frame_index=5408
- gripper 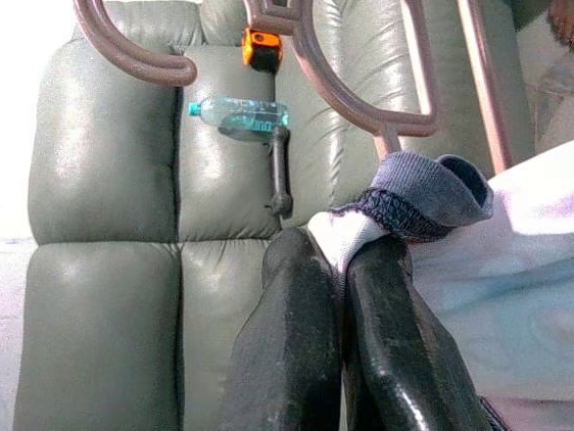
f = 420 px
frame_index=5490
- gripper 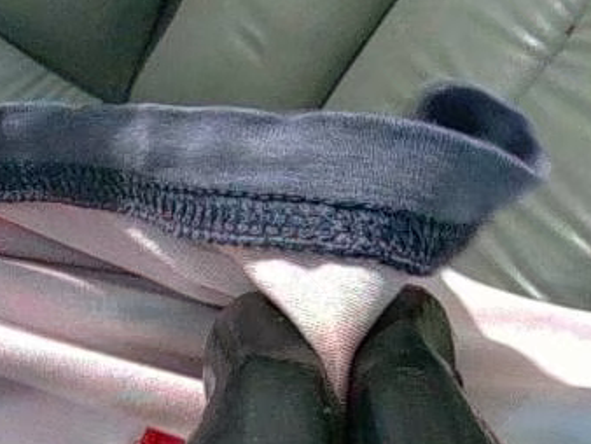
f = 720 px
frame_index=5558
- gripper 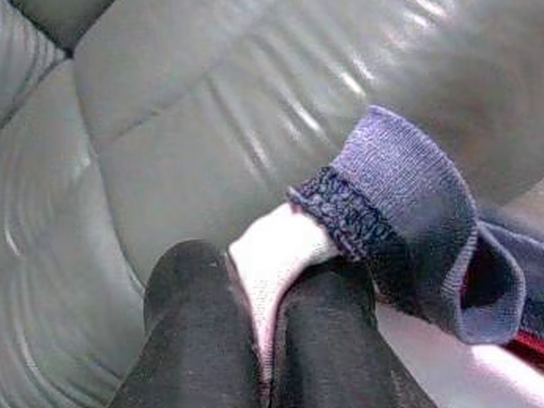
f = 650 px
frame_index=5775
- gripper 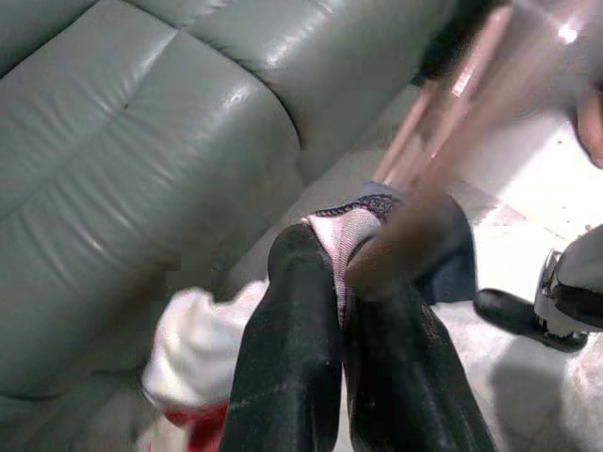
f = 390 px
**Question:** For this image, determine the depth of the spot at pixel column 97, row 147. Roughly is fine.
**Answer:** ~54 cm

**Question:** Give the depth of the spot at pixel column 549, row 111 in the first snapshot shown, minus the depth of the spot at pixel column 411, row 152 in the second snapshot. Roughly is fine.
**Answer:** 76 cm

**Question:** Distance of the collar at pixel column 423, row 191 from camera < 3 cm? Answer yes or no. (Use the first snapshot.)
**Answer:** no

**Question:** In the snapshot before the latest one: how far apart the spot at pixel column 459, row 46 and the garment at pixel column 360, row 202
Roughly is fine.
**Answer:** ~47 cm

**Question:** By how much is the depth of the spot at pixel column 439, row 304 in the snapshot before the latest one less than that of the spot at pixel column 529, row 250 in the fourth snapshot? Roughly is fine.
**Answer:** 65 cm

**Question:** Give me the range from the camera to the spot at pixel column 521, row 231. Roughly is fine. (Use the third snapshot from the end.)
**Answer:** ~51 cm

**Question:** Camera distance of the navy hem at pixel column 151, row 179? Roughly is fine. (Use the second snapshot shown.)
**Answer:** ~10 cm

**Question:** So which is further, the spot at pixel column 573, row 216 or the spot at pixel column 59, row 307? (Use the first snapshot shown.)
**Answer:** the spot at pixel column 59, row 307

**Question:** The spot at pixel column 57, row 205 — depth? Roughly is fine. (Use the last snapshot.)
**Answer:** ~51 cm

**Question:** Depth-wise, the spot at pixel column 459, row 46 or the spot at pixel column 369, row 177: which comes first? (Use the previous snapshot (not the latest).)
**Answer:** the spot at pixel column 369, row 177

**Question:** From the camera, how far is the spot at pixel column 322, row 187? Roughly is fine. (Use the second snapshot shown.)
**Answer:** ~8 cm

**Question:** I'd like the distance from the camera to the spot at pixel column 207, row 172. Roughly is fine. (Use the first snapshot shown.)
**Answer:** ~102 cm

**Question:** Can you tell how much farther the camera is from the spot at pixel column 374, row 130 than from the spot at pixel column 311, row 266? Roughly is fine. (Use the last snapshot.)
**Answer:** ~85 cm

